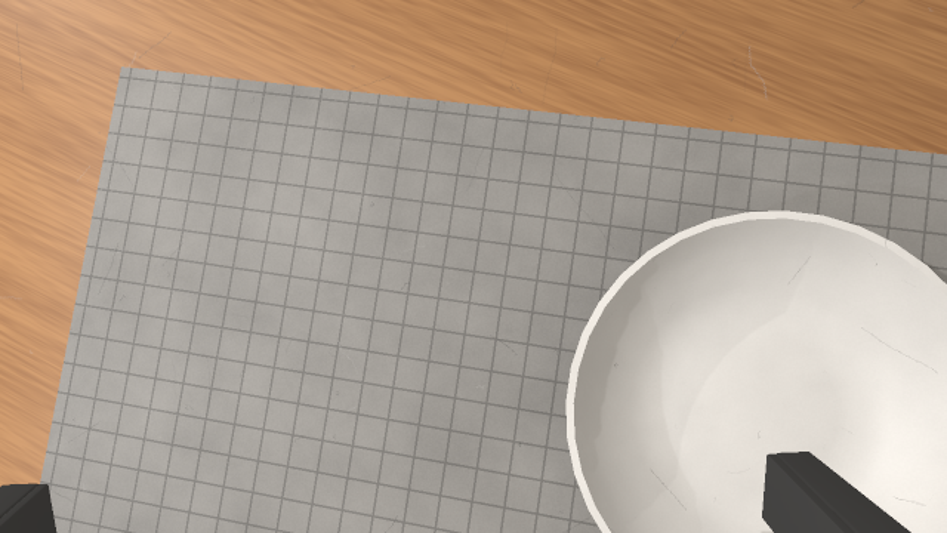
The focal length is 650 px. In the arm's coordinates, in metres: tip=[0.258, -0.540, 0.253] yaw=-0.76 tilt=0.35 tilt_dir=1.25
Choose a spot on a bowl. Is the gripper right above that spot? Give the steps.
Bowl: at (761, 376)
Spot straight below the gripper: (509, 382)
Offset right in the picture ~ 0.108 m
Offset up in the picture ~ 0.000 m
Picture right, in the arm's axes = (cos(yaw), sin(yaw)) = (cos(-0.76), sin(-0.76)) = (0.725, -0.689)
Picture up, in the arm's axes = (-sin(yaw), cos(yaw)) = (0.689, 0.725)
Move = offset right * picture right + offset up * picture up = 0.108 * (0.725, -0.689) + 0.000 * (0.689, 0.725) = (0.078, -0.074) m
Goal = tip + move = (0.258, -0.540) + (0.078, -0.074) = (0.336, -0.614) m
Distance to move = sqrt(0.078**2 + (-0.074)**2) = 0.108 m
Lined up (within 0.02 m)? 0.108 >= 0.02, so no
